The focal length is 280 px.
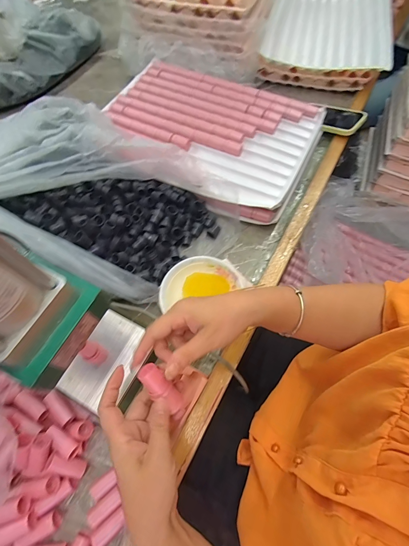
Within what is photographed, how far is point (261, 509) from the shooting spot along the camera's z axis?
0.33 m

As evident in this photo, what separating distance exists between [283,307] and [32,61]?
91.5 cm

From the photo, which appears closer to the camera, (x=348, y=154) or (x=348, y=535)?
(x=348, y=535)

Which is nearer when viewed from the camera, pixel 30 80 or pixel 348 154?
pixel 30 80

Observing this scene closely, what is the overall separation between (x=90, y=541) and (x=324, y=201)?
81.4cm

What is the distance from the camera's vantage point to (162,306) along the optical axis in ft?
1.48

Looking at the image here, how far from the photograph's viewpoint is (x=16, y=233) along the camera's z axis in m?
0.42

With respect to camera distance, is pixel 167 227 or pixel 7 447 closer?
pixel 7 447

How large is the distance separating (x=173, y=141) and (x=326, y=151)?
347mm

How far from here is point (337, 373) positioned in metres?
0.34

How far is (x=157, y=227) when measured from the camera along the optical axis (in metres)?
0.51

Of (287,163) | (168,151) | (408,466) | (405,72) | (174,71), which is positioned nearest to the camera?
(408,466)

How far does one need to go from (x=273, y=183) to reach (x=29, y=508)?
589 mm

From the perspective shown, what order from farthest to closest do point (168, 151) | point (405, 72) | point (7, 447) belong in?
point (405, 72) > point (168, 151) > point (7, 447)

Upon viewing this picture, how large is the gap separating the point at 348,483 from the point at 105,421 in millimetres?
221

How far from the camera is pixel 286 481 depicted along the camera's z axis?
13.11 inches

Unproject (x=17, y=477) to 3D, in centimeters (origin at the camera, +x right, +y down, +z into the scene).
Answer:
(-24.3, 26.4, 36.3)

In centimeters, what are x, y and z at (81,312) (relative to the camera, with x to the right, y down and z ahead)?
(-10.6, 3.4, 24.1)

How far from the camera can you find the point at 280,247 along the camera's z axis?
19.62 inches

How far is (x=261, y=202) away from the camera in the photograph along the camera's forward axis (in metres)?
0.50

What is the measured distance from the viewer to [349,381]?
0.979 feet

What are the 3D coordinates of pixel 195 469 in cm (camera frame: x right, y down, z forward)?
(-1.4, 31.1, 44.3)

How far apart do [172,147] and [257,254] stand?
0.786ft
